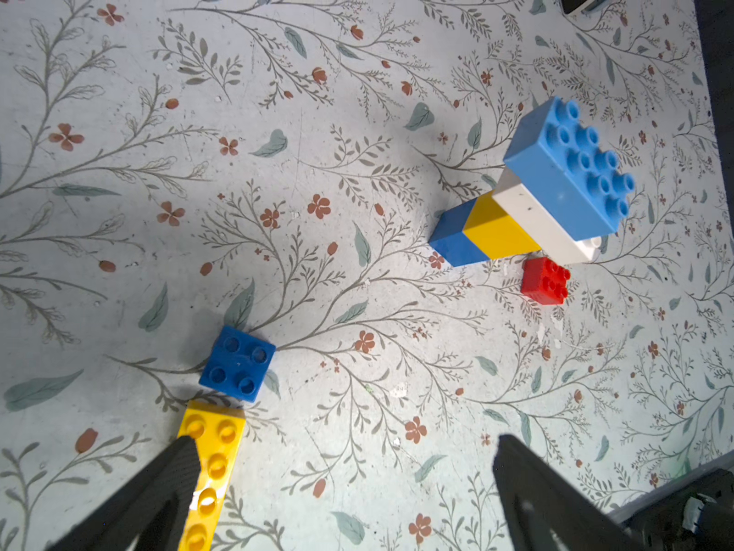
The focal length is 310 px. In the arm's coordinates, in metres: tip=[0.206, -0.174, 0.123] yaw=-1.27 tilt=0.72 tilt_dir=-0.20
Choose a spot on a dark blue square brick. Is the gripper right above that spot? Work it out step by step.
Dark blue square brick: pixel (238, 363)
Where the gripper would land: (275, 386)
Error right in the image ≈ -0.024 m
Error up in the image ≈ 0.017 m
Image right, in the arm's axes = (cos(yaw), sin(yaw)) = (cos(-1.27), sin(-1.27)) = (0.296, -0.955)
Image up, in the arm's axes = (-sin(yaw), cos(yaw)) = (0.955, 0.296)
Move = error right × image right + error up × image up = -0.024 × (0.296, -0.955) + 0.017 × (0.955, 0.296) = (0.009, 0.028) m
New position = tip + move = (0.206, -0.174) + (0.009, 0.028) = (0.215, -0.146) m
Length of the move = √(0.009² + 0.028²) = 0.029 m
Lined up (within 0.02 m)? 0.029 ≥ 0.02, so no
